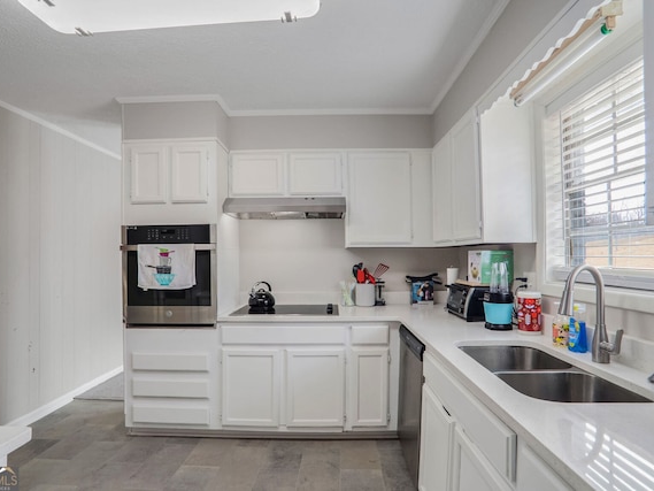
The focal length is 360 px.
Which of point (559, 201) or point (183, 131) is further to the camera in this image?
point (183, 131)

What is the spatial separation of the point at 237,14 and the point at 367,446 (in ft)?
8.73

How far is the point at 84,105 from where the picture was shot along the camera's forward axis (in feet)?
8.92

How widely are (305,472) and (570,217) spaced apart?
6.76 feet

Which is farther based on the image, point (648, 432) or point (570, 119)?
point (570, 119)

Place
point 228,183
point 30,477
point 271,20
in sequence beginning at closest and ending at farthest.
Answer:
point 271,20 < point 30,477 < point 228,183

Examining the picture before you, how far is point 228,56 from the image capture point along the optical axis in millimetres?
2145

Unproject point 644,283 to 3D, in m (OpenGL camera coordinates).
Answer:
(1.20, -0.14, -1.42)

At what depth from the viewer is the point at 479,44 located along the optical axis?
203 centimetres

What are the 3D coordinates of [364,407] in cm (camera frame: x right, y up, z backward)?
(26, -112, -252)

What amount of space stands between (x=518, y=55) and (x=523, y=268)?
1.17m

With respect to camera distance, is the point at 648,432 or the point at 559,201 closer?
the point at 648,432

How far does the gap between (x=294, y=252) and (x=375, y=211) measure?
0.79 m

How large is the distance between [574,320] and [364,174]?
178 centimetres

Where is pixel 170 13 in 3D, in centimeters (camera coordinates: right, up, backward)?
(-71, 105, -162)

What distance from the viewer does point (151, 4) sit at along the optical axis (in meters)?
1.53

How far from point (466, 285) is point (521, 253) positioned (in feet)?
1.23

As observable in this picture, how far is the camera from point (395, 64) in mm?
2281

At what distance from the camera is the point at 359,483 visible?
208 centimetres

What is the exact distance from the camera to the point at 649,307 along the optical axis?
4.31 ft

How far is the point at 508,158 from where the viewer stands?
2.06 meters

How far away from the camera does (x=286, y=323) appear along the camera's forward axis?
8.29ft

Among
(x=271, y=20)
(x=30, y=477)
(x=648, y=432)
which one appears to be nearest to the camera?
(x=648, y=432)
